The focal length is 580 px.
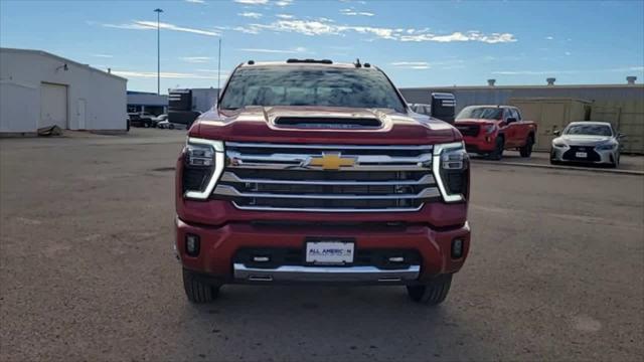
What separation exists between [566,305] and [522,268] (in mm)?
1098

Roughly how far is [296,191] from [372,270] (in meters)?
0.69

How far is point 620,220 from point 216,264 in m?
7.33

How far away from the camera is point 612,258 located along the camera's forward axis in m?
6.28

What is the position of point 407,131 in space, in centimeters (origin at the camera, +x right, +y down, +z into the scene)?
(55, -32, 371)

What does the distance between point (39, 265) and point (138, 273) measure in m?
0.98

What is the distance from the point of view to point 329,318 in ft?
14.1

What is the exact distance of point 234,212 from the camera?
3568mm

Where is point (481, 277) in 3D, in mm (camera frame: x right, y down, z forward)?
(1507, 908, 5438)

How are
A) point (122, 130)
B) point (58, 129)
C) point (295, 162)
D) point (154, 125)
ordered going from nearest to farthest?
point (295, 162) → point (58, 129) → point (122, 130) → point (154, 125)

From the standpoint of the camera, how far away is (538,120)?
1127 inches

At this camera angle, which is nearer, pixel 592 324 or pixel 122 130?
pixel 592 324

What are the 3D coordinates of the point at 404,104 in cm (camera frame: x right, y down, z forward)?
(72, -68, 507)

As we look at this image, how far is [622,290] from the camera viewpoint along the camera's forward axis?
16.9ft

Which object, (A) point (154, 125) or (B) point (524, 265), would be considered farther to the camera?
(A) point (154, 125)

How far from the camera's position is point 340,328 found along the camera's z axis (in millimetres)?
4094

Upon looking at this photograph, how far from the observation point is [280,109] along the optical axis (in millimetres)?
4348

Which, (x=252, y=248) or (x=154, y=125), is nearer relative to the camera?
(x=252, y=248)

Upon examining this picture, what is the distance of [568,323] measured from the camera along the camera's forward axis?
4.29 metres

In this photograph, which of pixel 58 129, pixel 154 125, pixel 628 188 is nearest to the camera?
pixel 628 188

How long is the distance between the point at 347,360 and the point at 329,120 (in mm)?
1537

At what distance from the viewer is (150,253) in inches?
235

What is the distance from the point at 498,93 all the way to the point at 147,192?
32674 millimetres
